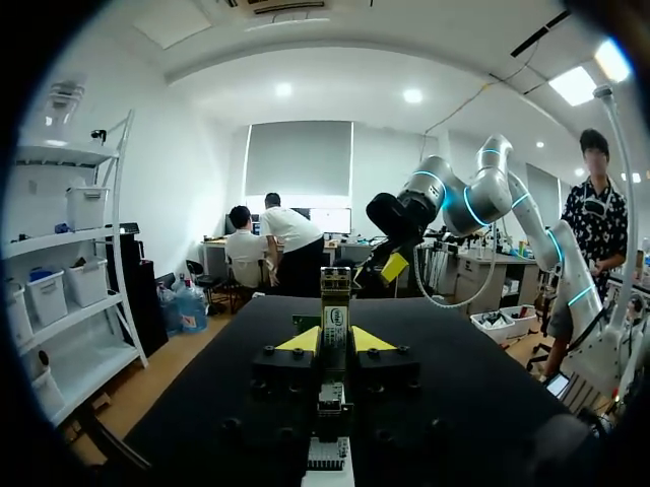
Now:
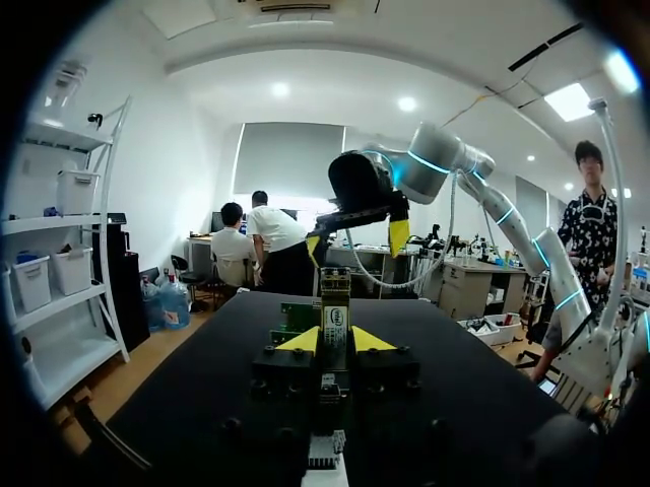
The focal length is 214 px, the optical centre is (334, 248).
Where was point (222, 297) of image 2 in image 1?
[239, 298]
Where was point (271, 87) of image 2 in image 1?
[274, 88]
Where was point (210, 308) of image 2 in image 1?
[227, 310]
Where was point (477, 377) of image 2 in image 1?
[486, 379]
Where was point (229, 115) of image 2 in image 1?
[234, 118]
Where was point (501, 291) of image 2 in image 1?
[516, 283]
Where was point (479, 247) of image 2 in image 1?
[493, 237]
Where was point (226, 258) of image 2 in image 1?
[241, 260]
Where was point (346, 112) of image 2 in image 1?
[353, 107]
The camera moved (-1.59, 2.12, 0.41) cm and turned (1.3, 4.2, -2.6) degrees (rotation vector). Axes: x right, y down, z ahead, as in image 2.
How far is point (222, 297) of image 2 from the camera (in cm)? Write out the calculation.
In image 1: (239, 298)
Lens distortion: too large to triangulate
Estimated depth ≈ 236.3 cm
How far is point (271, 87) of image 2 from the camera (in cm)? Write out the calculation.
In image 1: (274, 88)
Lens distortion: too large to triangulate
Estimated depth ≈ 191.6 cm
